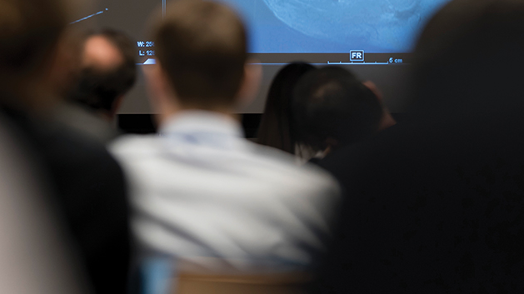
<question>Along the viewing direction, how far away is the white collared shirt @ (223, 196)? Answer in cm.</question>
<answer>193.1 cm</answer>
